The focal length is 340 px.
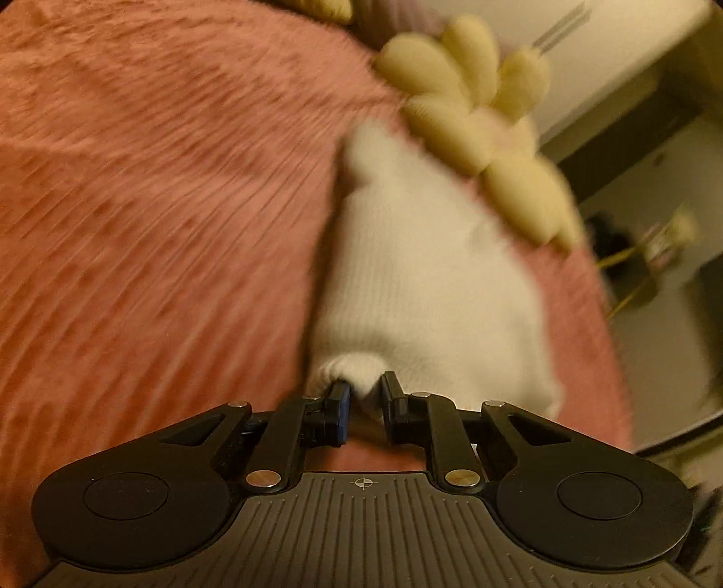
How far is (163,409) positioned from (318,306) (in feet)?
0.356

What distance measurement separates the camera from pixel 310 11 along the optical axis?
470mm

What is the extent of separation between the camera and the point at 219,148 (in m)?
0.227

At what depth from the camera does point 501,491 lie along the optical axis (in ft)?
0.177

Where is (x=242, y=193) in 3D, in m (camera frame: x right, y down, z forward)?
(-0.083, -0.072, 0.216)

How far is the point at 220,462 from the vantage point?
0.216 ft

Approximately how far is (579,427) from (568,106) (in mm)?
2075

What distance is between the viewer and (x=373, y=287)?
0.184 meters

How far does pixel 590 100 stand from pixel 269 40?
2.081 metres

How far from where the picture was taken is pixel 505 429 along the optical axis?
0.256 ft

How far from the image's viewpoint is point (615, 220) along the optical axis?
7.075 feet

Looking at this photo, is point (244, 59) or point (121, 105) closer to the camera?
point (121, 105)

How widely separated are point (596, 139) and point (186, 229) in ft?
13.547

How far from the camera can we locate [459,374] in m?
0.178

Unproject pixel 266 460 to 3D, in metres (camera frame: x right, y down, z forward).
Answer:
(-0.021, 0.036, 0.068)

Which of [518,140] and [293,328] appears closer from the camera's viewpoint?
[293,328]

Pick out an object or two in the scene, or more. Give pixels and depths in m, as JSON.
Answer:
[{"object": "yellow flower-shaped cushion", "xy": [475, 127], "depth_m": 0.441}, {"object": "white knit sock", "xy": [420, 276], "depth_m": 0.209}, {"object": "pink ribbed bedspread", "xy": [158, 204], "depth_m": 0.172}]

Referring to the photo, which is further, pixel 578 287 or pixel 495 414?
pixel 578 287
